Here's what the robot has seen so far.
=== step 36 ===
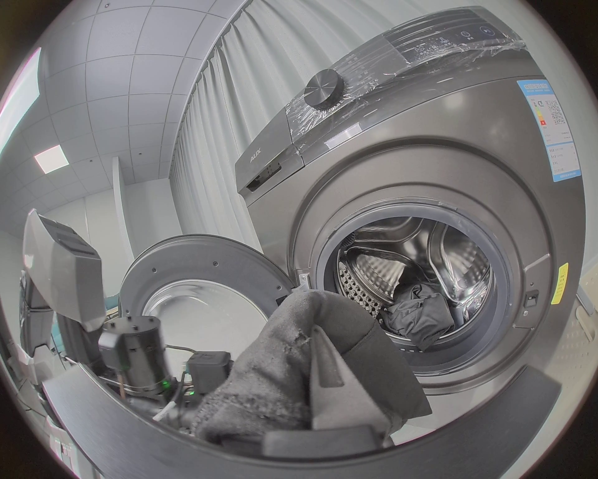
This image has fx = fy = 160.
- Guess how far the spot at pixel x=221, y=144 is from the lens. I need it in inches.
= 50.5
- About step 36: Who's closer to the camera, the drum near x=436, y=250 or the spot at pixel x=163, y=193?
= drum near x=436, y=250
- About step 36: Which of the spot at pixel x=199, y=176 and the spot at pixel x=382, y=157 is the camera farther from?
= spot at pixel x=199, y=176
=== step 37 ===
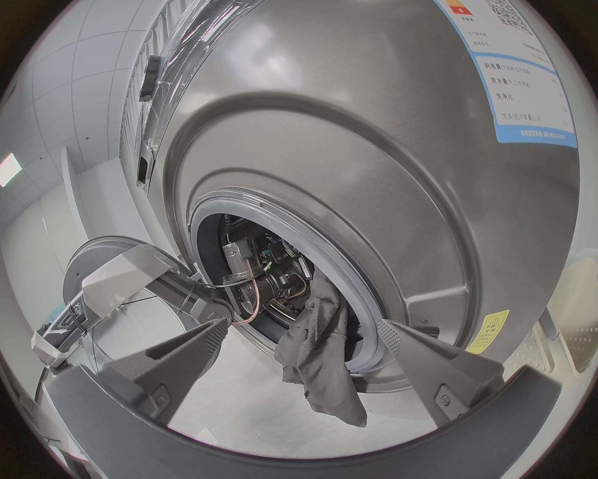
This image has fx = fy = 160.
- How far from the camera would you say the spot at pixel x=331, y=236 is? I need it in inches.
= 4.0
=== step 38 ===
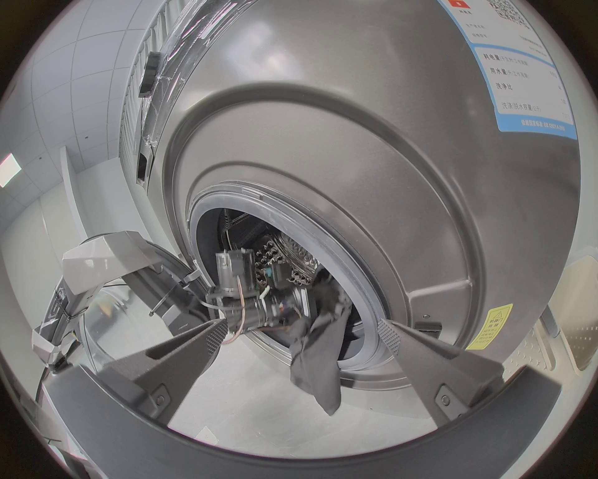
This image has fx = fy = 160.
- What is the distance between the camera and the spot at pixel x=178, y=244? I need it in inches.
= 11.7
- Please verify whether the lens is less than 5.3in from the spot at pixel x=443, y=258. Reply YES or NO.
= YES
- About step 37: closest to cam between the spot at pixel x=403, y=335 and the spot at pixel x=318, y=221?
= spot at pixel x=403, y=335
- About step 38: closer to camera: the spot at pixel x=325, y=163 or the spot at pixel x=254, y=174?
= spot at pixel x=325, y=163
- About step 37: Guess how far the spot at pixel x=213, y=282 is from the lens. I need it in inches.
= 11.6
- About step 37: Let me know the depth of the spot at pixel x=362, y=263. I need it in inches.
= 3.9
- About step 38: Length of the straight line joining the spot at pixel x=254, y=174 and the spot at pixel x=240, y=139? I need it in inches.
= 1.1
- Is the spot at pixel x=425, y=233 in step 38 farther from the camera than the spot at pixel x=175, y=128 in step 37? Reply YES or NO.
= NO
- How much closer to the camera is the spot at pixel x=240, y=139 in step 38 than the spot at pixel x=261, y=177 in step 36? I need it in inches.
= 8.4
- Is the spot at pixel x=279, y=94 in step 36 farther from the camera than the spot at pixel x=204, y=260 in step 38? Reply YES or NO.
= YES
